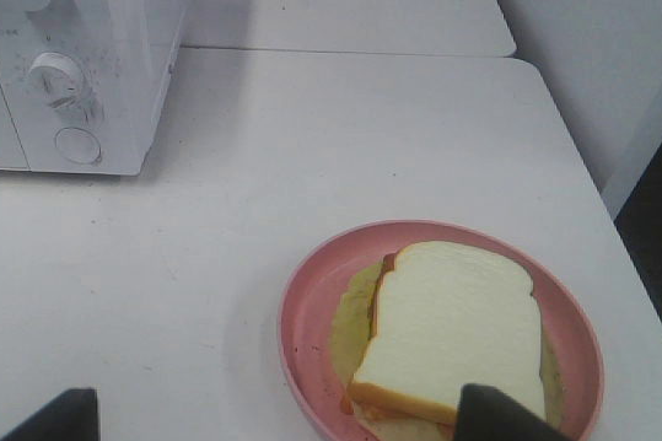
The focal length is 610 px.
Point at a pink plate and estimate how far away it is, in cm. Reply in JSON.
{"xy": [317, 285], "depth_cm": 44.0}
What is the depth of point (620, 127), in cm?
55.0
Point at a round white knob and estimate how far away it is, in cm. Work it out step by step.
Pixel: (54, 74)
Endpoints: (41, 95), (76, 63)
Size in the image = √((76 - 41)² + (95 - 63)²) = 47 px
Real size ≈ 3.4 cm
Depth = focal length × real size / size in the image = 610 × 3.4 / 47 = 44.1 cm
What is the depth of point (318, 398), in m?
0.39
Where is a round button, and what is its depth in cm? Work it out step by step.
Pixel: (76, 144)
Endpoints: (55, 146), (100, 146)
Size in the image = 100 - 55 = 45 px
Real size ≈ 3.6 cm
Depth = focal length × real size / size in the image = 610 × 3.6 / 45 = 48.8 cm
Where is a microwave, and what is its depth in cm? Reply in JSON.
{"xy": [3, 85], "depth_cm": 45.9}
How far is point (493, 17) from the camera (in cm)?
74.8
